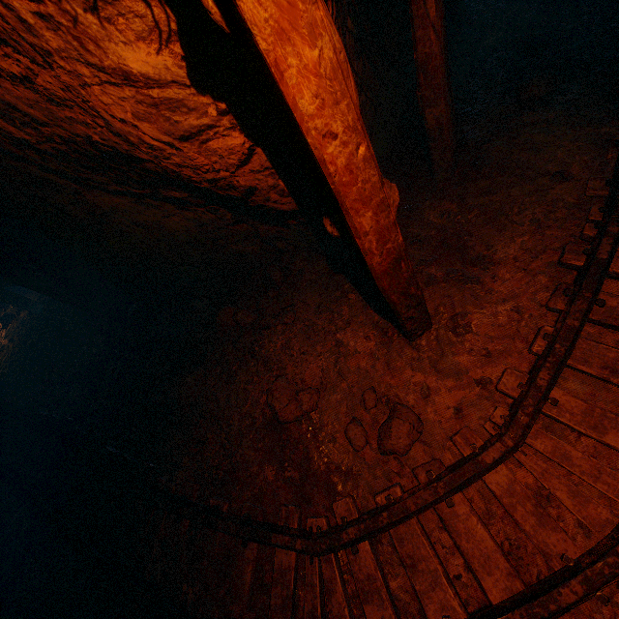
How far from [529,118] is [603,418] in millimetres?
2935

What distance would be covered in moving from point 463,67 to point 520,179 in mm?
2176

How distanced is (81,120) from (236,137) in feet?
3.49

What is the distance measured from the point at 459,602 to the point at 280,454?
1648 mm

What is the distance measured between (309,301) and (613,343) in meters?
2.64

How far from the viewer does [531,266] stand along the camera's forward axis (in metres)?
2.76

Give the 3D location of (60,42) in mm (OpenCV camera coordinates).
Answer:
(-1272, -1366, 1581)

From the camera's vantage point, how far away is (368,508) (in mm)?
2531

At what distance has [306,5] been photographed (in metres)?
0.85

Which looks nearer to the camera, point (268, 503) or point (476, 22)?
point (268, 503)

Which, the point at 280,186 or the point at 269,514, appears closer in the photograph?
the point at 280,186

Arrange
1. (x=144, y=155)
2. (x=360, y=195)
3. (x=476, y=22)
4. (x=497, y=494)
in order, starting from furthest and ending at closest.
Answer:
1. (x=476, y=22)
2. (x=144, y=155)
3. (x=497, y=494)
4. (x=360, y=195)

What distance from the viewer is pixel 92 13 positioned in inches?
57.2

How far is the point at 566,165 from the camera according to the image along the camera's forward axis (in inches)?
112

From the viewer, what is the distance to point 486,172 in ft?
10.5

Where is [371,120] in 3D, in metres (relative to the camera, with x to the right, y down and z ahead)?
(0.73, -2.20, 3.60)

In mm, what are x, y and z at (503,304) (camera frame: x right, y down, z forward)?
(1681, -46, 2684)

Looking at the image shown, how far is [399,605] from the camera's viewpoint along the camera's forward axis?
2.21 m

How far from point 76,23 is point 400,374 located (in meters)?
3.09

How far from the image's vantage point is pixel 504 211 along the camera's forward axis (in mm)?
2984

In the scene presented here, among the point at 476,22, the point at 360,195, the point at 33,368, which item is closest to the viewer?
the point at 360,195

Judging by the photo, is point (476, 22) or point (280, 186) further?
point (476, 22)

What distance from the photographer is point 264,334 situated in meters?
3.54
